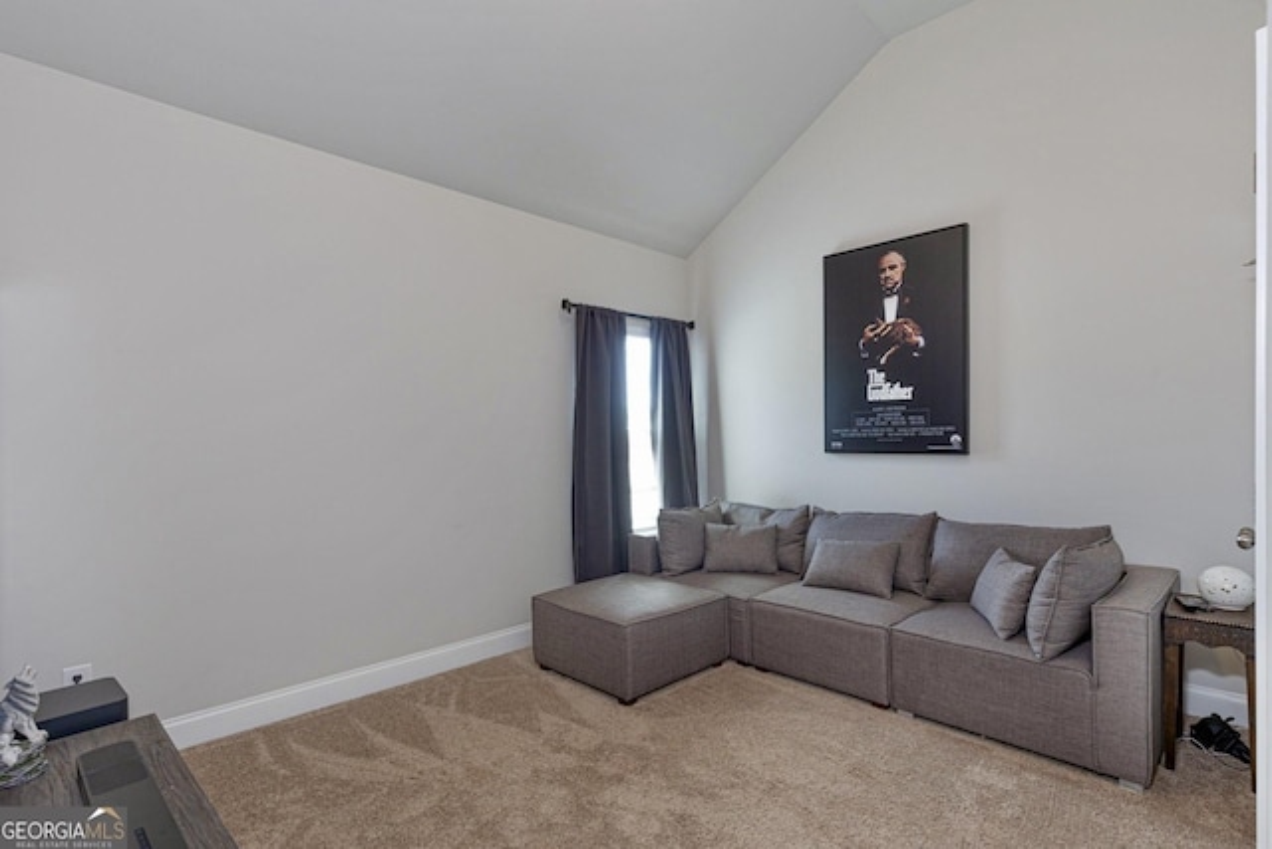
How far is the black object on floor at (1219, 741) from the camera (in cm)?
247.5
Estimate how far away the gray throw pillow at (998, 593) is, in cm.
264.5
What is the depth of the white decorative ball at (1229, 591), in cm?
238.9
